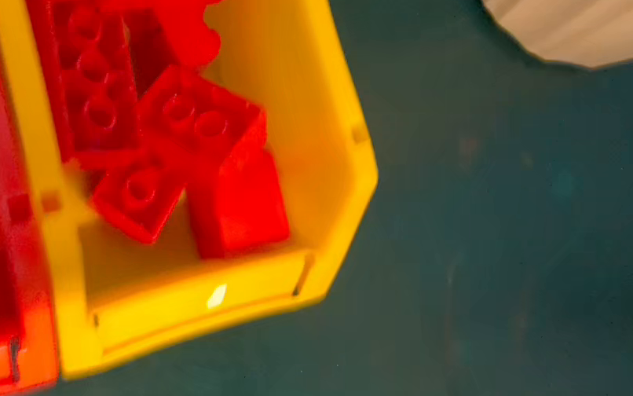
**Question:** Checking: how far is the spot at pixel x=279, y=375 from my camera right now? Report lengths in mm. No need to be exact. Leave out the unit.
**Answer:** 262

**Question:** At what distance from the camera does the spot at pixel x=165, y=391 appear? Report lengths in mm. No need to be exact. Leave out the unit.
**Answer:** 230

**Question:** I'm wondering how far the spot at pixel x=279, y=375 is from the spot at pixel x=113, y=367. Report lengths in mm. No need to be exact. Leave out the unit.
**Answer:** 82

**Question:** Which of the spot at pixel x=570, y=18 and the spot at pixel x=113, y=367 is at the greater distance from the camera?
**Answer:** spot at pixel x=570, y=18

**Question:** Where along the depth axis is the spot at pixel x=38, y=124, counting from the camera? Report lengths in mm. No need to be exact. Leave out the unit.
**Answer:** 140

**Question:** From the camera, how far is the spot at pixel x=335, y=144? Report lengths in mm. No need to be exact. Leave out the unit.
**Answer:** 205

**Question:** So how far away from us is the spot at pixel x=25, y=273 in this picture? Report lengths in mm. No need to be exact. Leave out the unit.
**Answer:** 137

